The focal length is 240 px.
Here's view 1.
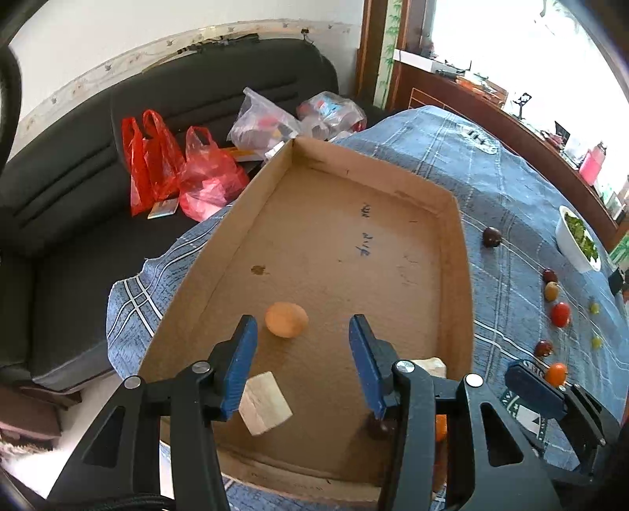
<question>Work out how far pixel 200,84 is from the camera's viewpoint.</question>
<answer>approx. 69.3 cm</answer>
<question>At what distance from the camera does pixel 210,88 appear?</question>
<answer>approx. 72.1 cm</answer>
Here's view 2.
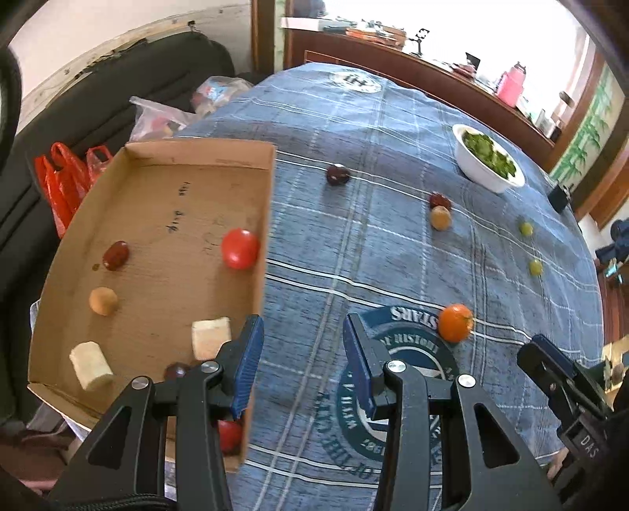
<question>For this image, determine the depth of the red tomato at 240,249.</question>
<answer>approx. 18.8 cm</answer>
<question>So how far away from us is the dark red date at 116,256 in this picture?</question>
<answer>approx. 17.4 cm</answer>
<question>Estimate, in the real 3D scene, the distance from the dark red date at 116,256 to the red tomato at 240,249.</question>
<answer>approx. 12.2 cm</answer>
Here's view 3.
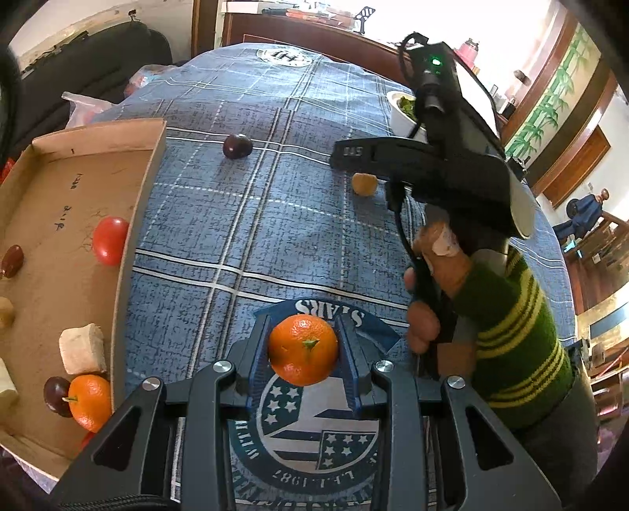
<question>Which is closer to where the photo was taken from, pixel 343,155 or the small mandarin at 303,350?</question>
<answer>the small mandarin at 303,350</answer>
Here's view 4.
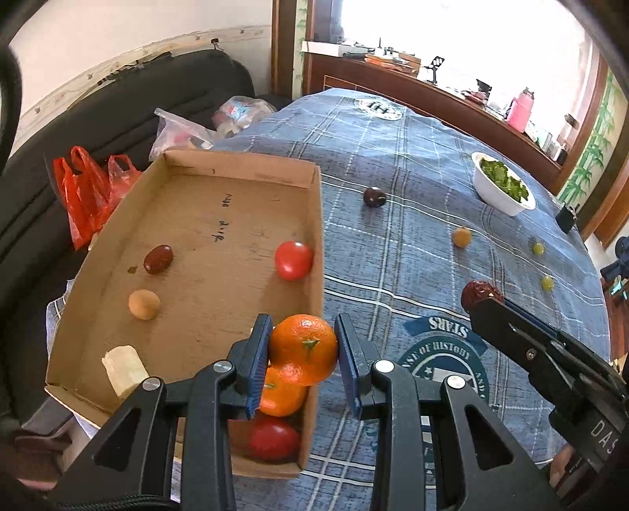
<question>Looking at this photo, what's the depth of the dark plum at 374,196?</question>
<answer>approx. 27.6 cm</answer>
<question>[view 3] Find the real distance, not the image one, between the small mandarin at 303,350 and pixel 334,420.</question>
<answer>approx. 7.3 cm</answer>
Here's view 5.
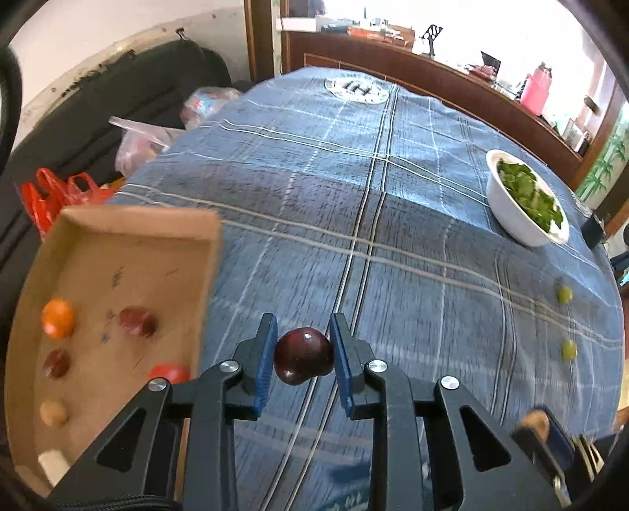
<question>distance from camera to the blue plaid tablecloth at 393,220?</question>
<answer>approx. 21.0 cm</answer>
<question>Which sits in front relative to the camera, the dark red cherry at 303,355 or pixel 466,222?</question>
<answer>the dark red cherry at 303,355</answer>
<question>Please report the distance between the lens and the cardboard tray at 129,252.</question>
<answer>approx. 18.1 cm</answer>
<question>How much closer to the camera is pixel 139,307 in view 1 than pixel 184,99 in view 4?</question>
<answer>62.4 cm</answer>
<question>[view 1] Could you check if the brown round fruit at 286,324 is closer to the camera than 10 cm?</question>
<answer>nope</answer>
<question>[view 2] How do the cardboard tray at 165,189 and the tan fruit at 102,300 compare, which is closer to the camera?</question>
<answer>the tan fruit</answer>
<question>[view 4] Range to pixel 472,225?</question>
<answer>approx. 28.2 cm</answer>
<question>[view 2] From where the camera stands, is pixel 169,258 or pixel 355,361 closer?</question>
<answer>pixel 355,361</answer>
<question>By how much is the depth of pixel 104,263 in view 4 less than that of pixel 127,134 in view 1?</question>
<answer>40.1 cm</answer>
